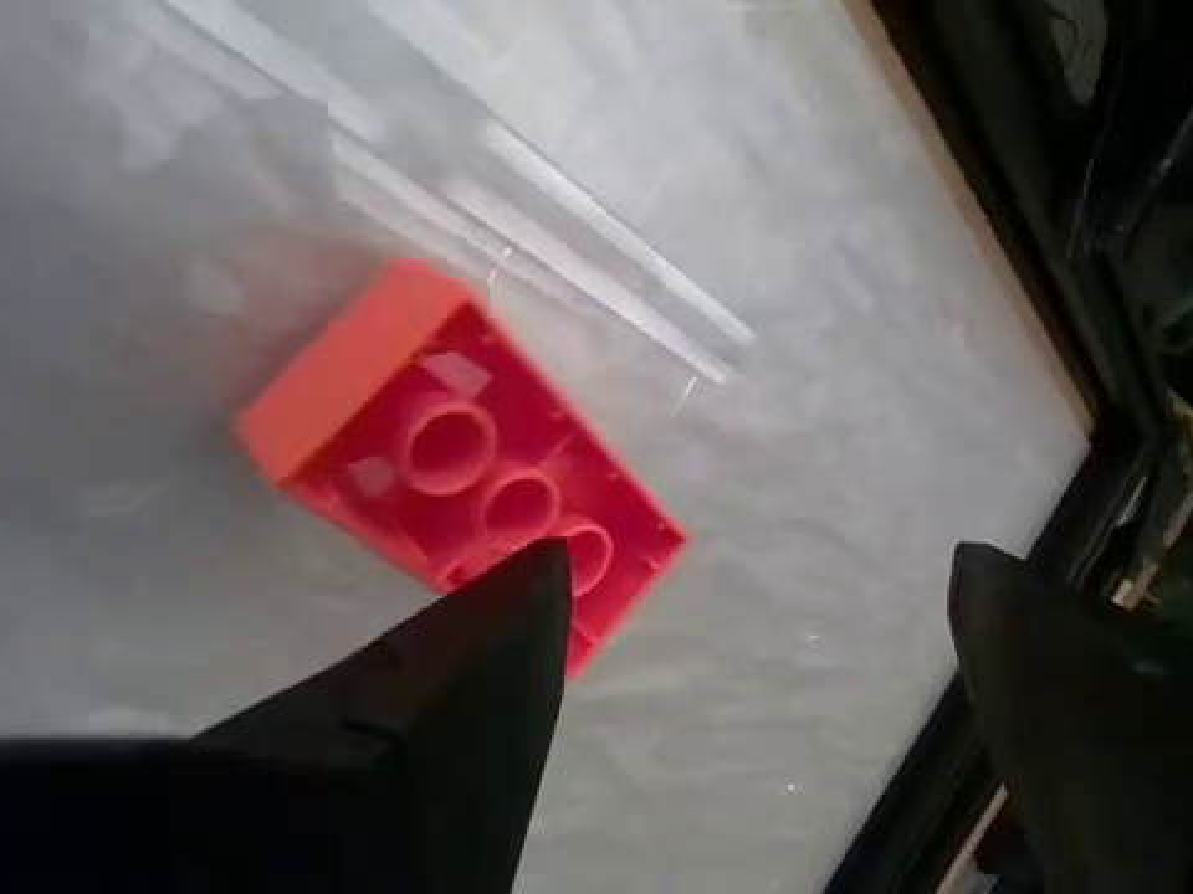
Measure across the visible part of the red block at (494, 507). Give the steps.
Physical span ≈ 6.4 cm
Edges: (321, 335), (615, 628)
Span in the image = √((615 − 321)² + (628 − 335)²) = 415 px
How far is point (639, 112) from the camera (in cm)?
12.9
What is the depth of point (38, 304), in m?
0.090
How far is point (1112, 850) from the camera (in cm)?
7.4
